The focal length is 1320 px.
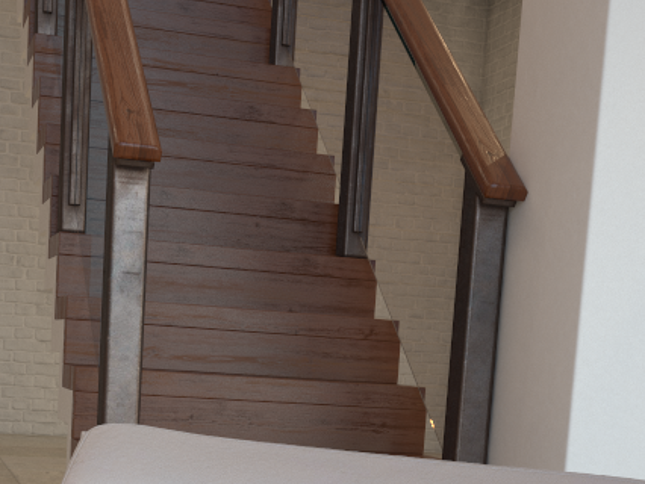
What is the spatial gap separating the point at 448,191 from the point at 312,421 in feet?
2.35

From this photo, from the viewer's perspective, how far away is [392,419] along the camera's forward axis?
3739 millimetres

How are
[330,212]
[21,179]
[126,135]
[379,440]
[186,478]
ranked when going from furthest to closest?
[21,179] > [330,212] > [379,440] > [126,135] > [186,478]

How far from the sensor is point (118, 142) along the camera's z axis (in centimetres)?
302

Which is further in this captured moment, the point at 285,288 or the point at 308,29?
the point at 308,29

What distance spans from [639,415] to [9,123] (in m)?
6.08

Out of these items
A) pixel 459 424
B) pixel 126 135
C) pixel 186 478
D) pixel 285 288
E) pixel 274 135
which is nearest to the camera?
pixel 186 478

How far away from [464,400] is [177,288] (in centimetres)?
113

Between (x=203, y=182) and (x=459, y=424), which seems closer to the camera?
(x=459, y=424)

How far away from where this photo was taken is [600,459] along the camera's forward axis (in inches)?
118

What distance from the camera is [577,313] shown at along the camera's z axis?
3.00 meters

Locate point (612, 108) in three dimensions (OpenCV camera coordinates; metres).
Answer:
(0.63, -0.28, 3.03)

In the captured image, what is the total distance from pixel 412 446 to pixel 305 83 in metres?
1.75

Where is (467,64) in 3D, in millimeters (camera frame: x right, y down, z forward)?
(961, -1139, 9335)

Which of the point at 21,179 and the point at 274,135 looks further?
the point at 21,179

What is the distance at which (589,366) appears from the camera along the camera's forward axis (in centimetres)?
299

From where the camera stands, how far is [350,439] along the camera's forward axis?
3.70 metres

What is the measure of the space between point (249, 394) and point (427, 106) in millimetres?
941

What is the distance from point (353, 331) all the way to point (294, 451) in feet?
8.71

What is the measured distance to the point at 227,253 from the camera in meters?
4.14

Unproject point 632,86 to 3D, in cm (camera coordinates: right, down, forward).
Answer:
(67, -32, 305)

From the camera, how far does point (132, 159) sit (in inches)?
121

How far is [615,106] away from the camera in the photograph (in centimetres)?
304
